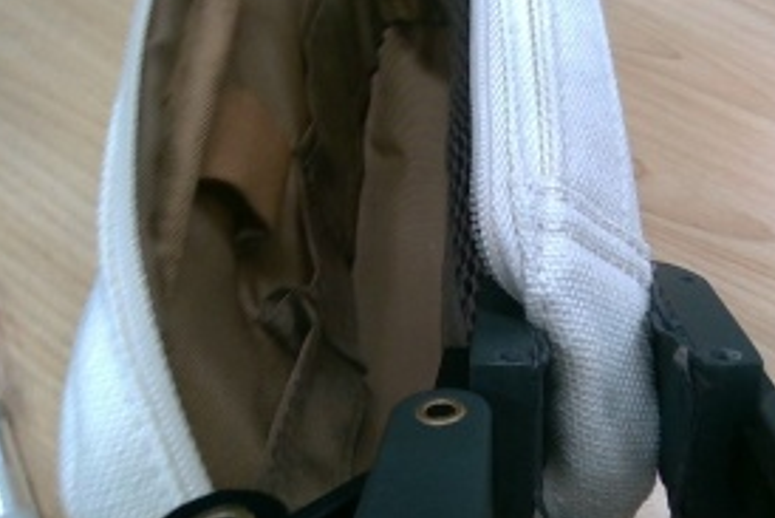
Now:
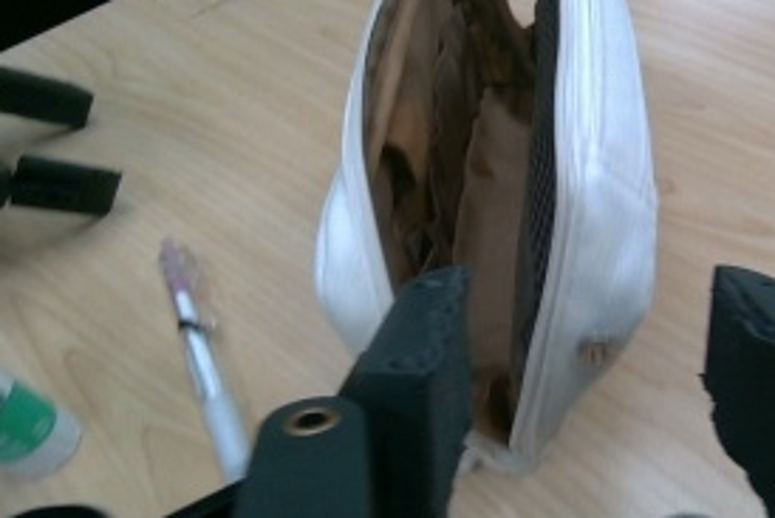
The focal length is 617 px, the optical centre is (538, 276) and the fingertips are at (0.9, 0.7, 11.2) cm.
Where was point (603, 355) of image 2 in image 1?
out of view
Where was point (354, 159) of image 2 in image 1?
[123, 252]
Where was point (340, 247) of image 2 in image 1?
[103, 425]
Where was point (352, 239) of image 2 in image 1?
[124, 404]
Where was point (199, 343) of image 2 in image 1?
out of view
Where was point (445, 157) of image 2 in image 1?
[331, 144]
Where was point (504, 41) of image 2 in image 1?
out of view
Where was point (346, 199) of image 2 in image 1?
[109, 328]
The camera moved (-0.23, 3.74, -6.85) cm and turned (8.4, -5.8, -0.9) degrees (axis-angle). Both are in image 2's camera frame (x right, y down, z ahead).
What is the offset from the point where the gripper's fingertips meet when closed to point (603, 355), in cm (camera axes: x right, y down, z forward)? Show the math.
In image 1: out of view, so can't triangulate
Estimated depth: about 15.7 cm
Right of the camera = (x - centre x) * depth / focal length = (603 - 538) * 15.7 / 617 = 1.7 cm
Down from the camera = (y - centre y) * depth / focal length = (355 - 276) * 15.7 / 617 = 2.0 cm
Offset = (right, down, depth) - fingertips = (1.7, 2.0, 15.7) - (0.9, 0.7, 11.2) = (0.8, 1.3, 4.5) cm
Would the fingertips close on that exact spot? no
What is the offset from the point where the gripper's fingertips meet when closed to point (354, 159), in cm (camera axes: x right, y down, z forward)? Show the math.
In image 1: (123, 252)
Lens distortion: small
With the camera's turn undone = (123, 252) rotated by (-8.4, 5.8, 0.9) degrees = (206, 336)
Parallax in y = 336 - 159 = 177 px
Pixels from centre = 336 - 276 = 60 px
Depth = (focal length * move down - pixels from centre * move ahead) / parallax = (617 * 3.74 - 60 * (-6.85)) / 177 = (2307.58 - (-411)) / 177 = 2718.58 / 177 = 15.4 cm
Right of the camera = (x - centre x) * depth / focal length = (354 - 538) * 15.4 / 617 = -4.6 cm
Down from the camera = (y - centre y) * depth / focal length = (159 - 276) * 15.4 / 617 = -2.9 cm
Offset = (right, down, depth) - fingertips = (-4.6, -2.9, 15.4) - (0.9, 0.7, 11.2) = (-5.5, -3.6, 4.2) cm
Would the fingertips close on that exact spot? no
